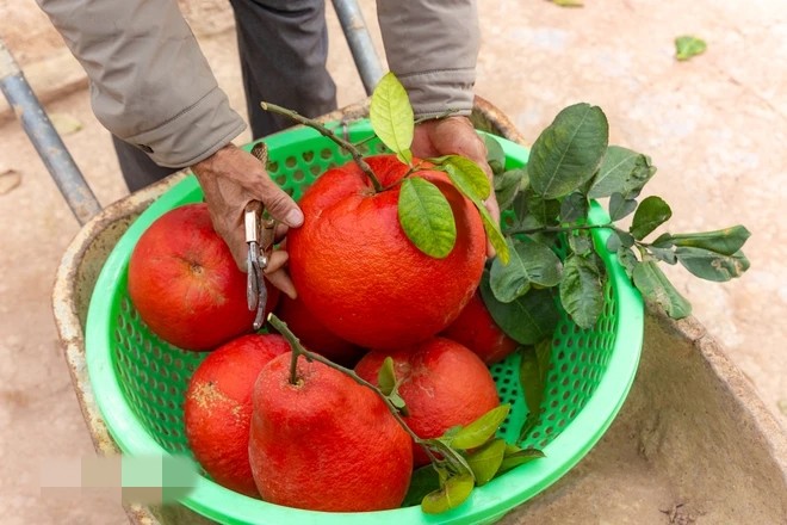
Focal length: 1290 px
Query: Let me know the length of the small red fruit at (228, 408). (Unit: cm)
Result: 14.3 cm
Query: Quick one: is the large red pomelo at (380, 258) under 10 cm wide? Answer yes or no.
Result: No
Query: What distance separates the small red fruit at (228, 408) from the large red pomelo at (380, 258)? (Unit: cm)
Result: 22.1 cm
